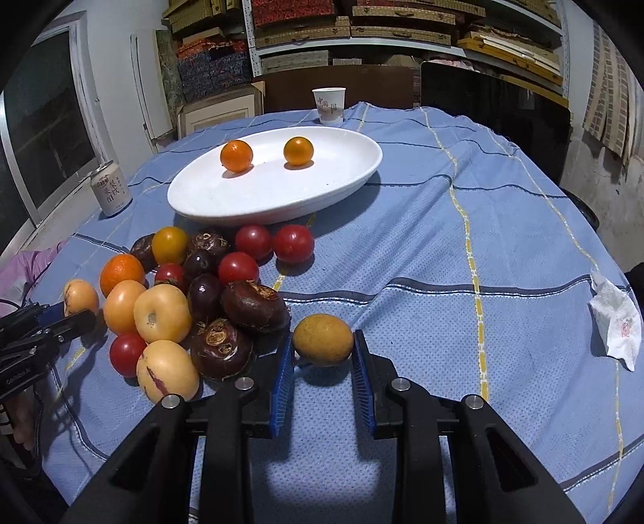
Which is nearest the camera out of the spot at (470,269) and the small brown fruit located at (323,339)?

The small brown fruit located at (323,339)

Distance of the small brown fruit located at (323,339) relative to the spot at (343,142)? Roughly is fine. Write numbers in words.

Twenty-nine centimetres

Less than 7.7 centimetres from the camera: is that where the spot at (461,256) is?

No

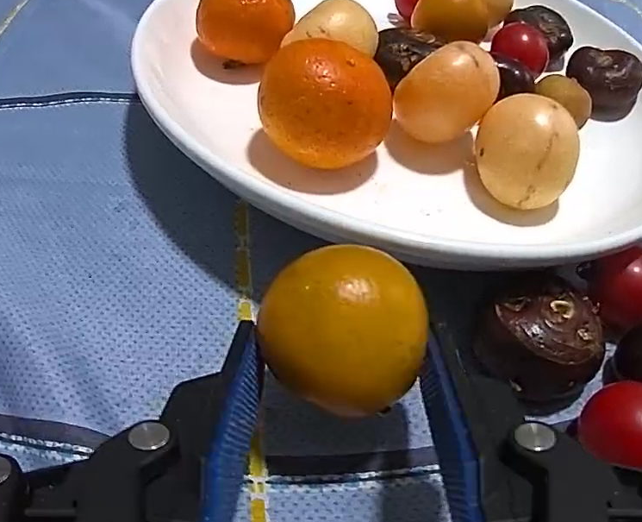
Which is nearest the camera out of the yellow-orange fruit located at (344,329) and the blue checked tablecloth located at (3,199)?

The yellow-orange fruit

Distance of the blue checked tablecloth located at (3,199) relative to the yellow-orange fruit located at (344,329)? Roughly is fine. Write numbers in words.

Fifteen centimetres

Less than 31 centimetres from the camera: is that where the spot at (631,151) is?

Yes

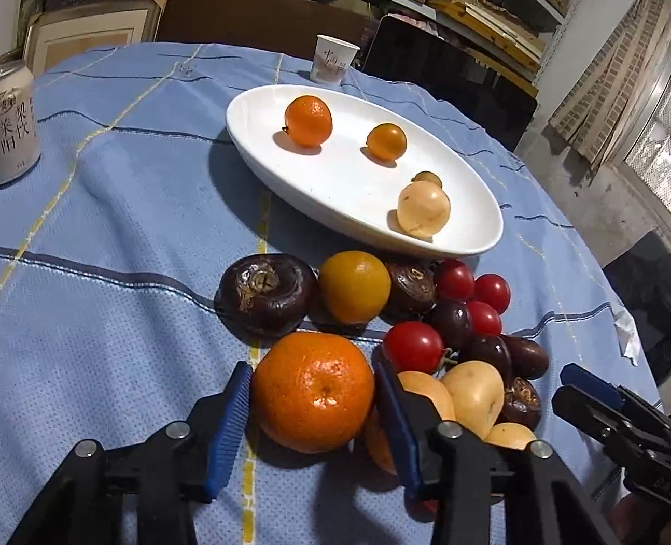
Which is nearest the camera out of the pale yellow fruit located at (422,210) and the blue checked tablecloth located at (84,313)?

The blue checked tablecloth

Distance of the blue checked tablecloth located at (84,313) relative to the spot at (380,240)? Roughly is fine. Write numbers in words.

Sixteen centimetres

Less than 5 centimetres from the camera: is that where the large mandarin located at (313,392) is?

No

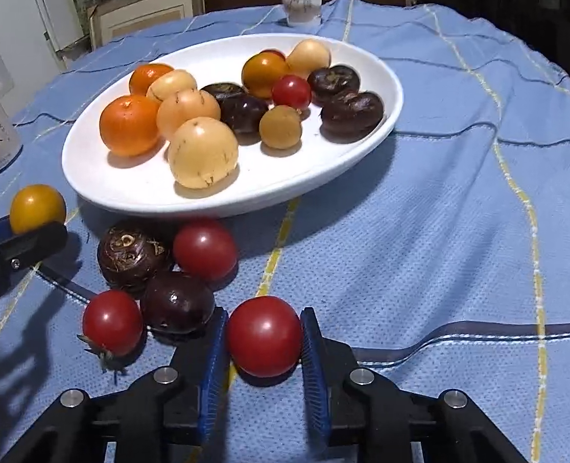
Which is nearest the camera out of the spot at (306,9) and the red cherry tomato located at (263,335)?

The red cherry tomato located at (263,335)

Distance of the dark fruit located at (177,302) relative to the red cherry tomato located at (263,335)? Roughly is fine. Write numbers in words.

Four centimetres

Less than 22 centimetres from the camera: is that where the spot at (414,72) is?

No

